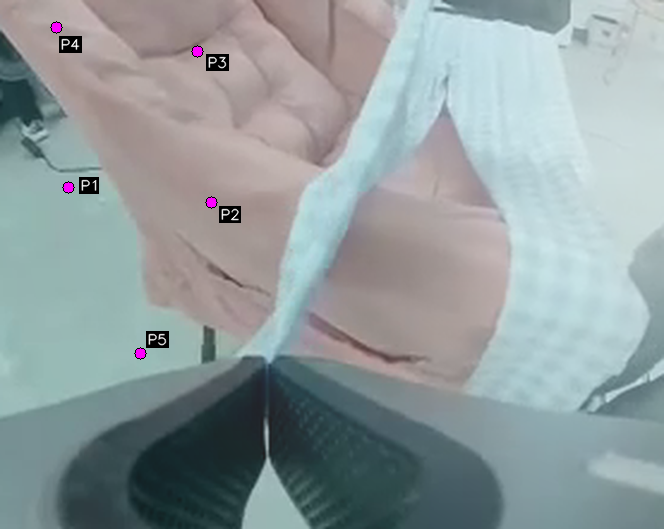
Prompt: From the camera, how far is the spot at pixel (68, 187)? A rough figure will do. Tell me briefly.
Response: 47 inches from the camera.

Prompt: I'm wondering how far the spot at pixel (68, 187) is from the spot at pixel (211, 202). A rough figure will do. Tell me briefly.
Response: Somewhere around 54 inches.

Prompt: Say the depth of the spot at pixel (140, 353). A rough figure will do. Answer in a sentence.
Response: The camera is 32 inches from the spot at pixel (140, 353).

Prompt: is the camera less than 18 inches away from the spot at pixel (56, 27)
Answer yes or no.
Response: yes

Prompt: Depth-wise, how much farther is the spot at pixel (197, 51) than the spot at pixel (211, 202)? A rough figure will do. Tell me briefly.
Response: Approximately 6 inches.

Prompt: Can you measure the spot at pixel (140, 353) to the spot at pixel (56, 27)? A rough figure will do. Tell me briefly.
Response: 30 inches

